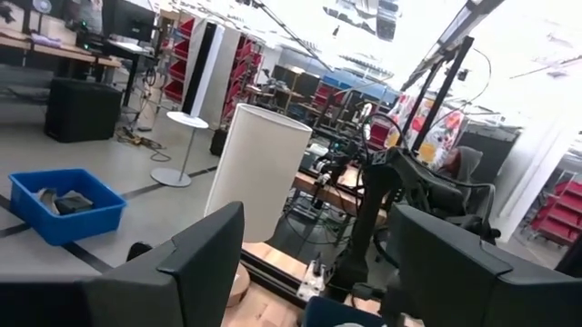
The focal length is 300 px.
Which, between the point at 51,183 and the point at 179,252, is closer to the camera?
the point at 179,252

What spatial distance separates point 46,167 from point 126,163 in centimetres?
69.0

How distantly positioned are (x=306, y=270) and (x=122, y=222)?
5.925ft

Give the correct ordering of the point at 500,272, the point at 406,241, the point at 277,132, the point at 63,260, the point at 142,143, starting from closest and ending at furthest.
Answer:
the point at 500,272
the point at 406,241
the point at 277,132
the point at 63,260
the point at 142,143

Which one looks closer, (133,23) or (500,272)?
(500,272)

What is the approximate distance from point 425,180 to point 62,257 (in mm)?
1958

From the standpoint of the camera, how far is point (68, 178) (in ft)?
6.884

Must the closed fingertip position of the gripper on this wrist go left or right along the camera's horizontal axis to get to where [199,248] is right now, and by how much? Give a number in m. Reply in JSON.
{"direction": "left", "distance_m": 0.032}

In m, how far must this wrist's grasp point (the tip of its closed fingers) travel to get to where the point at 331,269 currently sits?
0.637

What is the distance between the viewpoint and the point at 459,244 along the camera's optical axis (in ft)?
0.231

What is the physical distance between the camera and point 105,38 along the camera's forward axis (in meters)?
3.484

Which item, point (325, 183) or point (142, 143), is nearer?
point (325, 183)

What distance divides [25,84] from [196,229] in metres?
3.841

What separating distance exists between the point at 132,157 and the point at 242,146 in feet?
10.264

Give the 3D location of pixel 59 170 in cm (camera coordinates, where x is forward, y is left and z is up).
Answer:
(203.4, 162.8, -2.9)

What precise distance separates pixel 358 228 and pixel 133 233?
187.9 centimetres

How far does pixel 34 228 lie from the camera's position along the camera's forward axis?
1729mm

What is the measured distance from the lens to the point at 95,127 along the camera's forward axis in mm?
3116

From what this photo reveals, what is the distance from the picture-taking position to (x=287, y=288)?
0.732 m

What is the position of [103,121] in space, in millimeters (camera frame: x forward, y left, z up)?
(3172, 2059, 487)

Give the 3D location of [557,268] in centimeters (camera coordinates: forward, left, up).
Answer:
(59.1, -53.7, -20.8)

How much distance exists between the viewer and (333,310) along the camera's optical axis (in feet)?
1.720

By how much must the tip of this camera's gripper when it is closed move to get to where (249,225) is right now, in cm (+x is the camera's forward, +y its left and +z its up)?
(45.9, 9.4, -9.6)

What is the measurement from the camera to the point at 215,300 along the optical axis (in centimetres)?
7.7

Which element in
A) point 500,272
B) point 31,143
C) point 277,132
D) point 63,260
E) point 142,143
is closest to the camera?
point 500,272

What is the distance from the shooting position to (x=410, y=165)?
54.3 cm

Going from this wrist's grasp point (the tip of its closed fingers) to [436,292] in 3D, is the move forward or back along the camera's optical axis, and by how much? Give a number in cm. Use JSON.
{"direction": "back", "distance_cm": 3.3}
